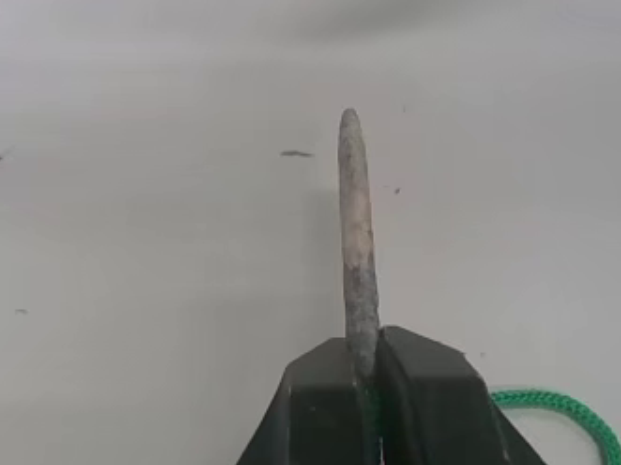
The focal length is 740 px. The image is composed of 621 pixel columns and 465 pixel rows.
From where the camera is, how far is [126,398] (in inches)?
4.58

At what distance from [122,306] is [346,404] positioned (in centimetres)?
6.7

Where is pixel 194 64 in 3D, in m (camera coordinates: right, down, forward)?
(-0.027, -0.039, 0.174)

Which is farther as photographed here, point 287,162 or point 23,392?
point 287,162

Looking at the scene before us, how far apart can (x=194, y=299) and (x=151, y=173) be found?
34 mm

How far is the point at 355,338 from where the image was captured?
9.3cm

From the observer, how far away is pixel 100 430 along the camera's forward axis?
0.371ft

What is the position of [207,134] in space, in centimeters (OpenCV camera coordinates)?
(-2.2, -2.1, 15.9)

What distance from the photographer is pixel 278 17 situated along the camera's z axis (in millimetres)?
186

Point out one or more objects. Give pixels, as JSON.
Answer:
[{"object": "lace", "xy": [357, 248]}]

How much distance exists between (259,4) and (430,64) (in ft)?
0.152

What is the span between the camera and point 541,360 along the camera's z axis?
0.411ft

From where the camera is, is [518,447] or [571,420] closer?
[518,447]

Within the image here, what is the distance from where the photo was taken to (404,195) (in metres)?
0.147

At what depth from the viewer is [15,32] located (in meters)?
0.182

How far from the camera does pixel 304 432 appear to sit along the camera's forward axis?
6.9 cm

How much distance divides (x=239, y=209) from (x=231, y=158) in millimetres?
15
